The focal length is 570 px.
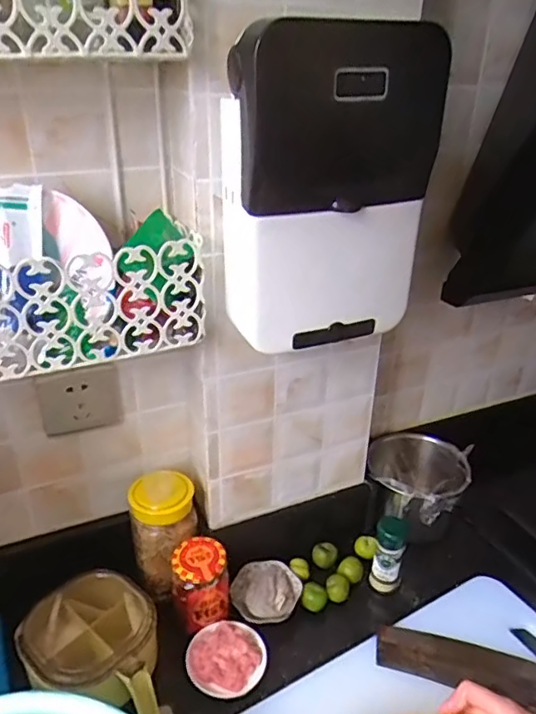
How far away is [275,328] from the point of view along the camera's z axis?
56.7cm

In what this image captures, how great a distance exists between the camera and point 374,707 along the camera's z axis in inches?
25.86

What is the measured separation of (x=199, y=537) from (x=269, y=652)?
163 millimetres

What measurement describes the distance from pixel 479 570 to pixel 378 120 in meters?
0.652

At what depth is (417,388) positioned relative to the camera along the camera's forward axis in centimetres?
97.8

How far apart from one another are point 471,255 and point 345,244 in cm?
57.3

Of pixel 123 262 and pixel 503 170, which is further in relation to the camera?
pixel 503 170

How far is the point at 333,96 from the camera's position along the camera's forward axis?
0.474 m

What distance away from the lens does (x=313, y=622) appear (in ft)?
2.444

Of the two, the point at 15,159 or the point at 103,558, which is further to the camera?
the point at 103,558

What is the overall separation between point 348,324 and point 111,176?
29.1 cm

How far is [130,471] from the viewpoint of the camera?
749 millimetres

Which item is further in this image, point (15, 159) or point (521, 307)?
point (521, 307)

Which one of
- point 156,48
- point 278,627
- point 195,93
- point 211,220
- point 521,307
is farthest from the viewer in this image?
point 521,307

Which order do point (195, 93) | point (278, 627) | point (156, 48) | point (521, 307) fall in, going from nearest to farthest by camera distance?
point (156, 48) → point (195, 93) → point (278, 627) → point (521, 307)

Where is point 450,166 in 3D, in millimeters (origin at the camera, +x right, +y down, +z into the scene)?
(254, -266, 787)

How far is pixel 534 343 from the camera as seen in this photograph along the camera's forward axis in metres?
1.007

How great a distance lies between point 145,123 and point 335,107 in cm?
20.4

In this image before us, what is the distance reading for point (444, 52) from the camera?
19.52 inches

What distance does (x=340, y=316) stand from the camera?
59.5 centimetres

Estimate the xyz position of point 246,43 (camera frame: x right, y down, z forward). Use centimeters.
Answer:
(-1.7, -24.6, 44.4)

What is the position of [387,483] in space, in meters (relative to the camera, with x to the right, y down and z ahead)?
(0.178, 0.189, 0.842)

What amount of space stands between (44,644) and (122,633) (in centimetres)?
9.1
